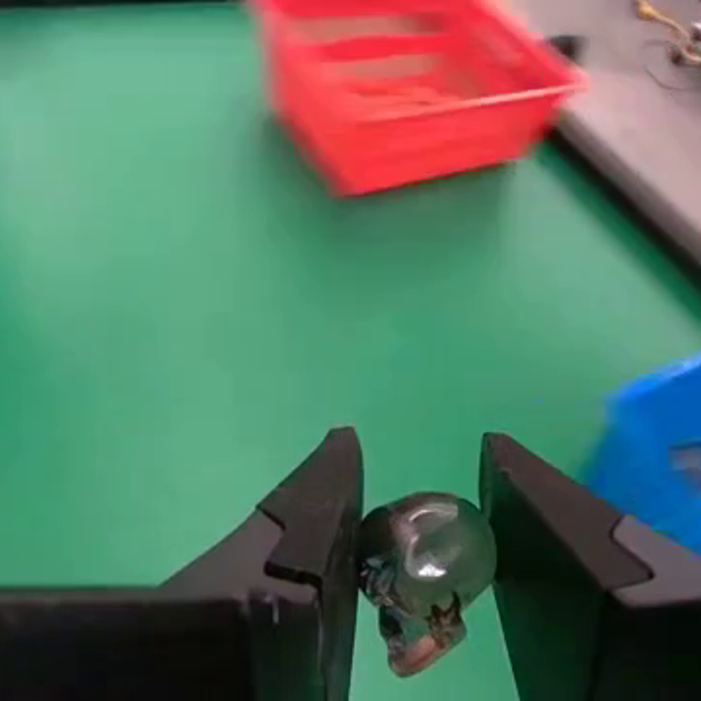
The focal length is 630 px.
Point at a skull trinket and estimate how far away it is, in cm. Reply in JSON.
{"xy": [419, 577], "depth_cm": 7.9}
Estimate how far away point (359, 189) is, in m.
0.330
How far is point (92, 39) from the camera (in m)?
0.367
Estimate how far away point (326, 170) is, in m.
0.339
